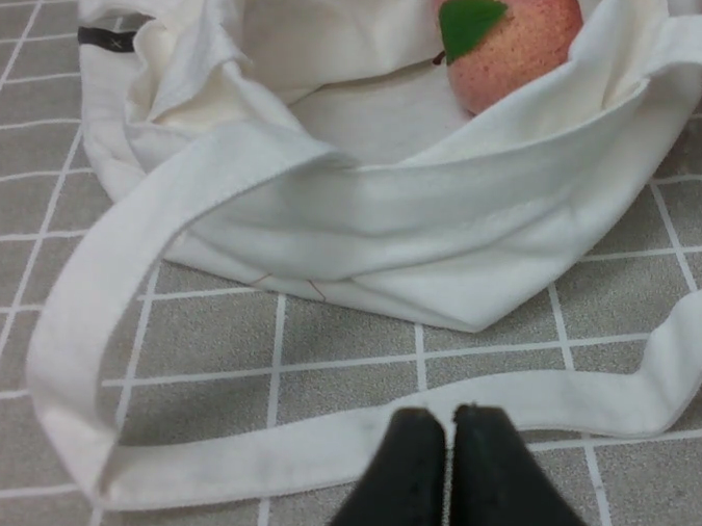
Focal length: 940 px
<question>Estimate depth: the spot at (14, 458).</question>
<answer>29.4 cm.</answer>
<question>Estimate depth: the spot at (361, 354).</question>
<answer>31.1 cm.</answer>
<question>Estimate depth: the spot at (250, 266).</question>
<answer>32.5 cm.</answer>
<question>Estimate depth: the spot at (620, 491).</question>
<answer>26.1 cm.</answer>
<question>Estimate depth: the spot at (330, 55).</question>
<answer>41.6 cm.</answer>
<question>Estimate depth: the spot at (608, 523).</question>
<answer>25.3 cm.</answer>
